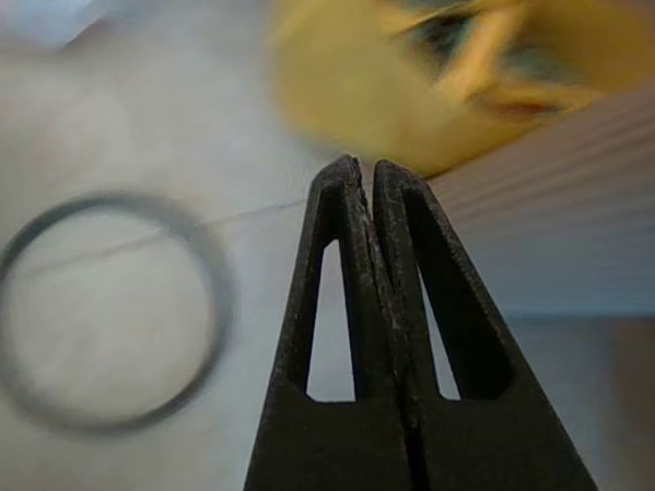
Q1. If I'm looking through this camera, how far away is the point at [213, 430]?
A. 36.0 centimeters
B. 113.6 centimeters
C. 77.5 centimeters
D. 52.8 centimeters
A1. C. 77.5 centimeters

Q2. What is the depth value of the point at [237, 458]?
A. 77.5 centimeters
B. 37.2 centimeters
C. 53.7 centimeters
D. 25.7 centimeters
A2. A. 77.5 centimeters

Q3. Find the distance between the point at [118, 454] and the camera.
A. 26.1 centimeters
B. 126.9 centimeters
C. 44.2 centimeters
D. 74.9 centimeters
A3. D. 74.9 centimeters

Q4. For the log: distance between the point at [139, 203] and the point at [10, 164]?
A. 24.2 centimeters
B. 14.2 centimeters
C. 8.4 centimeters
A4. B. 14.2 centimeters

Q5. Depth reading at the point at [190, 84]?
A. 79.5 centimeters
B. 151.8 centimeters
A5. A. 79.5 centimeters

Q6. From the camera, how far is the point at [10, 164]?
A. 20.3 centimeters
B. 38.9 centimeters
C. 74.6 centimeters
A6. C. 74.6 centimeters

